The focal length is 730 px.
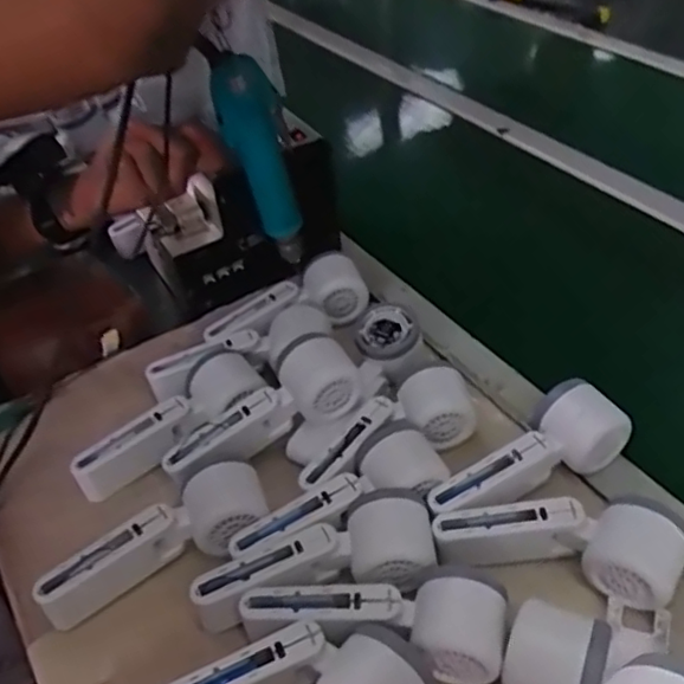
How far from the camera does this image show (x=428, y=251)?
0.947 metres

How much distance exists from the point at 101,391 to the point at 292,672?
32.1cm

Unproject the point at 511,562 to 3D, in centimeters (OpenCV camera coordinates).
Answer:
(12.0, 15.6, 51.6)

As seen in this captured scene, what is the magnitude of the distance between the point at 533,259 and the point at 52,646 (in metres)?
0.759

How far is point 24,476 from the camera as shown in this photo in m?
0.562

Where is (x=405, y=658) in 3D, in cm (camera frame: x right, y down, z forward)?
(3.7, 18.7, 43.2)

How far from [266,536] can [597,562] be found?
21.9 cm

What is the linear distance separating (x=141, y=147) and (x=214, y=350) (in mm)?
175

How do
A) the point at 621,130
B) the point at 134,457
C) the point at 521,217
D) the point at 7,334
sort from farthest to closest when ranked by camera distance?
the point at 621,130
the point at 521,217
the point at 7,334
the point at 134,457

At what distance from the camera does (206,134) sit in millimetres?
587

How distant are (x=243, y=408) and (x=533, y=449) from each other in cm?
22.1

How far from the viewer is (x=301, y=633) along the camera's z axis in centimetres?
45.1

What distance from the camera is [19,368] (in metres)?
0.656

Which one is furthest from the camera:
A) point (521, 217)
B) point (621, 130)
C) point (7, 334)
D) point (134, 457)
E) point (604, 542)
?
point (621, 130)

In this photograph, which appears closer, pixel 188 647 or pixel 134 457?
pixel 188 647

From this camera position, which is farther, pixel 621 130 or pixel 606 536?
pixel 621 130

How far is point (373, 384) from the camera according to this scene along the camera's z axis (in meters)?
0.627

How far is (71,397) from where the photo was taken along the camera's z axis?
0.645 m

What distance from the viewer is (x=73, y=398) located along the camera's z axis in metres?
0.645

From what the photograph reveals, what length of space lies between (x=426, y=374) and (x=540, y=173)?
1.574 ft

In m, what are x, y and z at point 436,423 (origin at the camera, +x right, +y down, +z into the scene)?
(0.074, 0.064, 0.576)

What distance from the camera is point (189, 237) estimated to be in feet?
2.277
